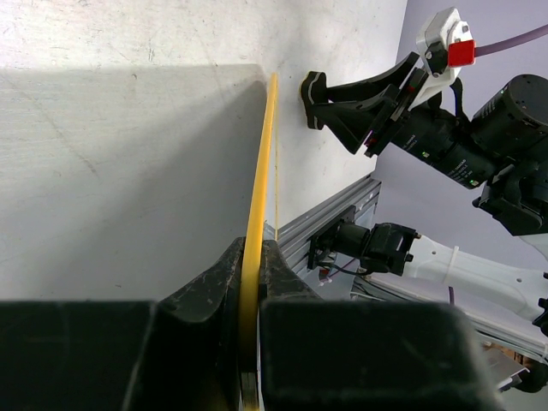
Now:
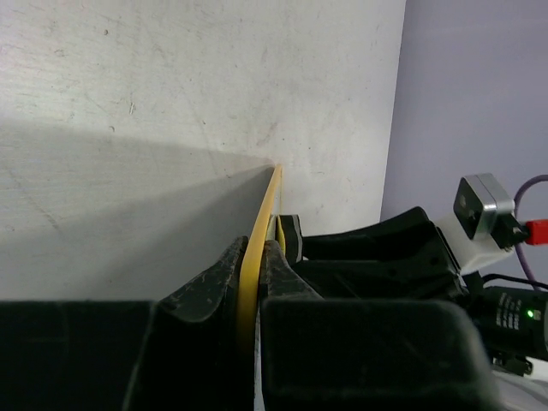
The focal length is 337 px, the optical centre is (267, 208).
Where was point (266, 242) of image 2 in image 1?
on the gripper
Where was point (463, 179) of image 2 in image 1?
moved
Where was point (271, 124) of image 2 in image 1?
[279, 62]
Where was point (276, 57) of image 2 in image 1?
out of view
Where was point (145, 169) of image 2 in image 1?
[165, 114]
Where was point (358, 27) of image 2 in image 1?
out of view
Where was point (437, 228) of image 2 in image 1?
moved
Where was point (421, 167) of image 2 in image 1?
hidden
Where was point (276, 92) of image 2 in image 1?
[285, 27]
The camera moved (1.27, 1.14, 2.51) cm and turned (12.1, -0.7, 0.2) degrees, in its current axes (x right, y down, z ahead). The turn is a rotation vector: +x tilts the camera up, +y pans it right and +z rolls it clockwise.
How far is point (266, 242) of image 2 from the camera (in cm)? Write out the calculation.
In image 1: it moves with the camera, so can't triangulate
Depth ~ 13.5 cm
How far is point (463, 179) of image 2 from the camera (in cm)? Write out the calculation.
In image 1: it moved, so can't triangulate
Depth ~ 27.3 cm
